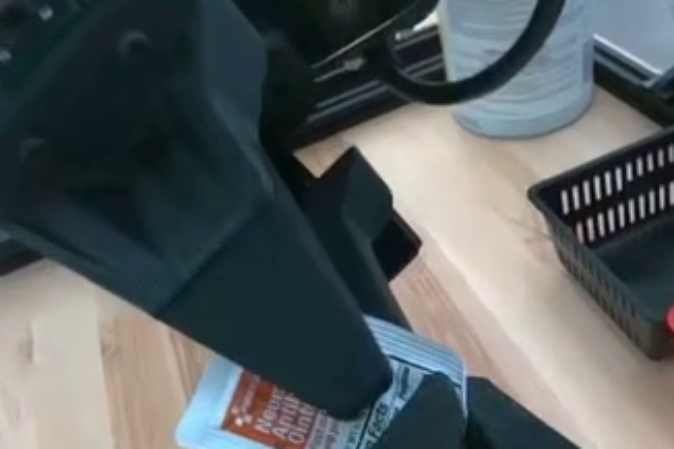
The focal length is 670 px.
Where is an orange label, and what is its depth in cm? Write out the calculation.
Position in the image: (271, 418)
Edge pixels: (233, 400), (311, 433)
Size in the image = √((311 − 233)² + (433 − 400)²) = 85 px
Actual size ≈ 1.4 cm
Depth = focal length × actual size / size in the image = 670 × 1.4 / 85 = 11.0 cm
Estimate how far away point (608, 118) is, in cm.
48.5
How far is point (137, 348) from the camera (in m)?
0.42
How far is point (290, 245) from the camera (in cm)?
10.9
